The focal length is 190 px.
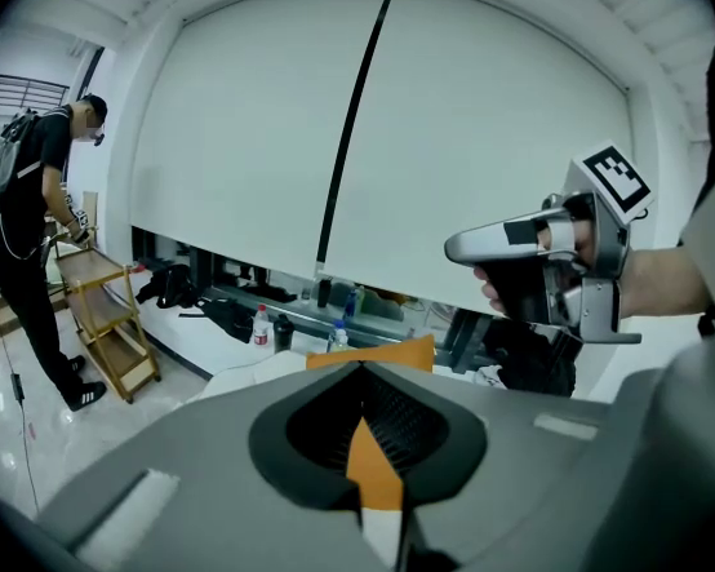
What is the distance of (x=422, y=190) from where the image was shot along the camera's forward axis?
0.713 m

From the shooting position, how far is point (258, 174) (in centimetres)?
77.2

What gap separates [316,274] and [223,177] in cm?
70.0

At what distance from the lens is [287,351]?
2.286 feet

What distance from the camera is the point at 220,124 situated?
716mm

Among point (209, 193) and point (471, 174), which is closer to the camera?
point (471, 174)

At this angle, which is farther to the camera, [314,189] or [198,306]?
[198,306]

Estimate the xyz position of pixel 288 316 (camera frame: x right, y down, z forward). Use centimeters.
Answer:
(-41.7, 19.0, 114.9)

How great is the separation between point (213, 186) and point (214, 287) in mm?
700

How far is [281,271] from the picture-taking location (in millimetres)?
896

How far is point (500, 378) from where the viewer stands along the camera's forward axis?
0.877m

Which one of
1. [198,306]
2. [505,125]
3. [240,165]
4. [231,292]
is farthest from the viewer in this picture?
[231,292]

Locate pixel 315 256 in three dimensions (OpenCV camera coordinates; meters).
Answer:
(-0.186, -0.130, 0.846)

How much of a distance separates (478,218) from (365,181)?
1.655 feet

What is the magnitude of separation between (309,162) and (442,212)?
1.982ft

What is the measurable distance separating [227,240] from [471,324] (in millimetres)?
1342

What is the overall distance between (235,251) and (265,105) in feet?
2.428

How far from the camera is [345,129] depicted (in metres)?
0.668

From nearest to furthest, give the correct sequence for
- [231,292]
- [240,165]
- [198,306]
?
[240,165]
[198,306]
[231,292]

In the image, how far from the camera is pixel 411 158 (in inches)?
26.71

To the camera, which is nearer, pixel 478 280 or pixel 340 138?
pixel 340 138

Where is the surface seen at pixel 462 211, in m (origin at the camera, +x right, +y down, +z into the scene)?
(0.440, -0.311, 0.714)

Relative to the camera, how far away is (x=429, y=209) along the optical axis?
0.733 m
